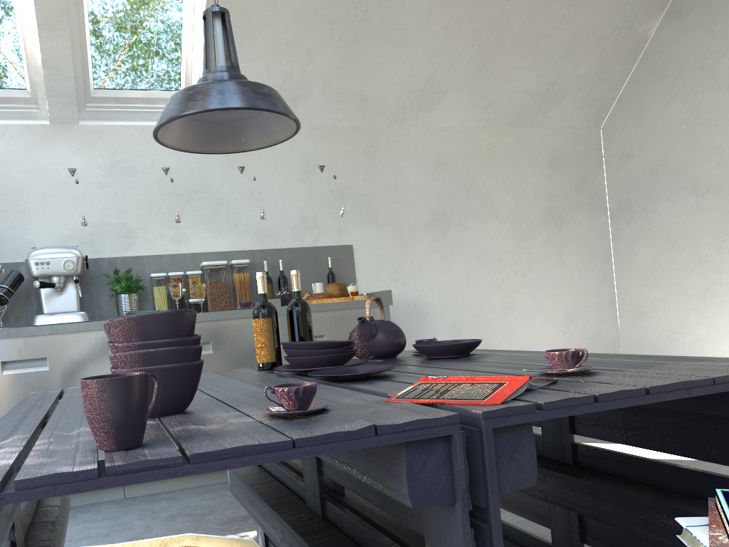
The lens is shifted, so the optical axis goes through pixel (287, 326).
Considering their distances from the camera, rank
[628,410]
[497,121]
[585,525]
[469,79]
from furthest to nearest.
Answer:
[497,121] → [469,79] → [585,525] → [628,410]

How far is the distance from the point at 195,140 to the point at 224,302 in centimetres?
229

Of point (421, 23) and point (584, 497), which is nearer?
point (584, 497)

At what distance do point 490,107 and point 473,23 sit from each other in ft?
2.44

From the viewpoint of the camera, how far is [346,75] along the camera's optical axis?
434 centimetres

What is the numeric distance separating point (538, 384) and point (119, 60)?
371 cm

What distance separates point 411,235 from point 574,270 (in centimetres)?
154

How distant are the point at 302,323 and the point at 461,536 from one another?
1.28 meters

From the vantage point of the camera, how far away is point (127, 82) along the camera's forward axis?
13.6ft

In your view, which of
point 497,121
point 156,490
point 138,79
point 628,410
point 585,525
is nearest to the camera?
point 628,410

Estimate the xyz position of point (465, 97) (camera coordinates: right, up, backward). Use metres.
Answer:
(1.38, 1.74, -4.74)

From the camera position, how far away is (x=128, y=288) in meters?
3.94

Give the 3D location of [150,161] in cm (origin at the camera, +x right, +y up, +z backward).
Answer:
(-92, 112, -422)

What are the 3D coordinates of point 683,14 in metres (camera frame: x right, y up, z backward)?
(2.90, 2.27, -4.53)

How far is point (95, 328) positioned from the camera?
11.6ft

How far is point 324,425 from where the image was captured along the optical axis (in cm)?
99

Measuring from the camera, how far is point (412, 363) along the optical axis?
1.99 meters

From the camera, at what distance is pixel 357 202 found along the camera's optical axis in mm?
4656

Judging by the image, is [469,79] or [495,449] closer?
[495,449]

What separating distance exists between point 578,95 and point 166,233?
3494mm

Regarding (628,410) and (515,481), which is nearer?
(515,481)

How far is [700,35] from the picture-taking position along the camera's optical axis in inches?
174

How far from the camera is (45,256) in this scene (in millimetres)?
3647
